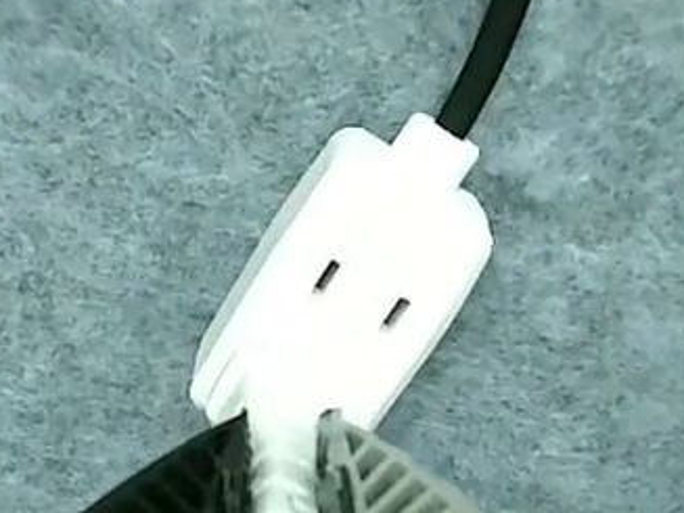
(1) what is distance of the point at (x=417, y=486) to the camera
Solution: 11.1 cm.
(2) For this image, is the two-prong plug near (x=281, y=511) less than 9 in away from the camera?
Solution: Yes.
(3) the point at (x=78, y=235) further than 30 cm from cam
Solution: No.
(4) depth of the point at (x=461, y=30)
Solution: 12.4 cm.
